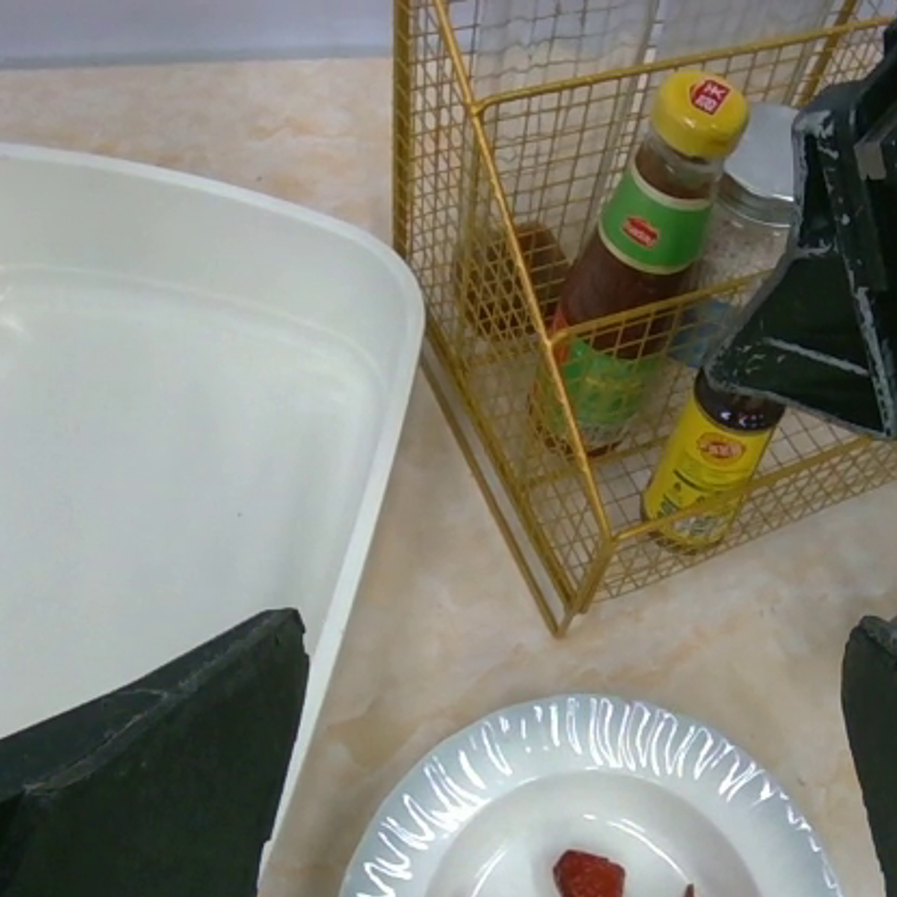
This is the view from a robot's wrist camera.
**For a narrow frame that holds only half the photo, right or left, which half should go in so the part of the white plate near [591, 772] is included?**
right

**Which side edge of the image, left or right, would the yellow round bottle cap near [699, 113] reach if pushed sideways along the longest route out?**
left

